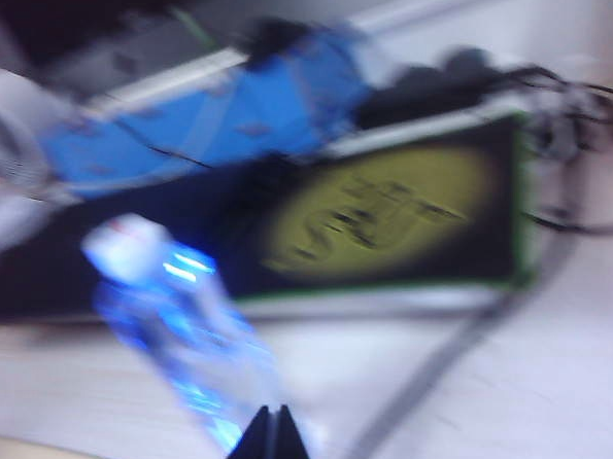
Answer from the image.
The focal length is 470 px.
Question: Quick one: depth of the spot at x=353, y=2? (Unit: inches)
Answer: 26.3 in

Question: Is there a bottle in view? Write 1 for yes and 0 for no.
Answer: 1

